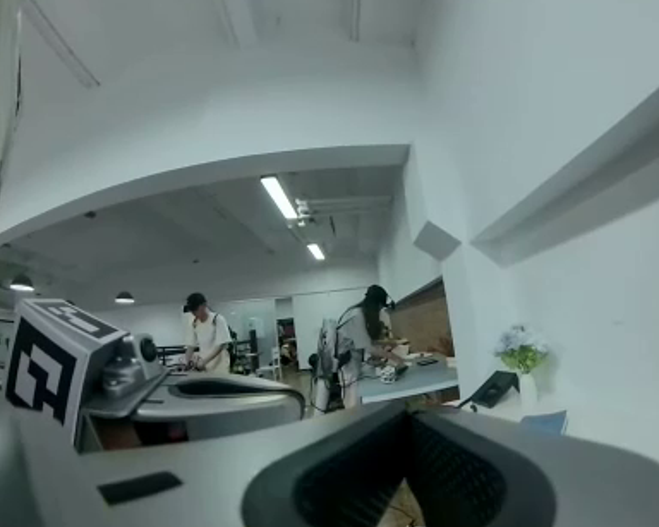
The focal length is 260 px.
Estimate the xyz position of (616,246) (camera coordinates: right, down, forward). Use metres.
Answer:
(0.743, -0.060, 0.412)

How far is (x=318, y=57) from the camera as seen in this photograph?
158.8 cm

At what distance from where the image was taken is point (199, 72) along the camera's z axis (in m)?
1.710

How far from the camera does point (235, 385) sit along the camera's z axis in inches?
7.47

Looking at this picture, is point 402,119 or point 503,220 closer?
point 503,220

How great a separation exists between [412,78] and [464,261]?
1303 mm

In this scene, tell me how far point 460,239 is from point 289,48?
180.8cm

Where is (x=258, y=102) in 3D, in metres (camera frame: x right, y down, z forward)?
(-0.488, -0.998, 1.540)

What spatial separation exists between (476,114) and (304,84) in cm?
114.3

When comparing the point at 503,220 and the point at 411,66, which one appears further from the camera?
the point at 411,66

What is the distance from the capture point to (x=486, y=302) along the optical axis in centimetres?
101.9

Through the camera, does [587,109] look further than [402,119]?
No

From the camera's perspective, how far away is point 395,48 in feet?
5.090

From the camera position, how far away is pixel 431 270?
189.6 cm

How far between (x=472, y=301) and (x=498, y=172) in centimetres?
58.1

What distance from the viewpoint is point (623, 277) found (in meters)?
0.393

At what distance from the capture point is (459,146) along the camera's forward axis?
1063 mm

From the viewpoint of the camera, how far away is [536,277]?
2.579 ft

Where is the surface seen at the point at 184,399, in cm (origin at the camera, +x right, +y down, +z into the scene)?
(-9.6, 8.2, 15.1)

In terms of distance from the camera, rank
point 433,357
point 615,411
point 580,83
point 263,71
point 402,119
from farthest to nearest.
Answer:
point 433,357, point 263,71, point 402,119, point 615,411, point 580,83

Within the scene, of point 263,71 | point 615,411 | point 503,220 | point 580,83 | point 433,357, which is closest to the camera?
point 580,83

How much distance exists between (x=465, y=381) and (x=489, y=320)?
0.441 meters

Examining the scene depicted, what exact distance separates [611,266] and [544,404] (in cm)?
55.4
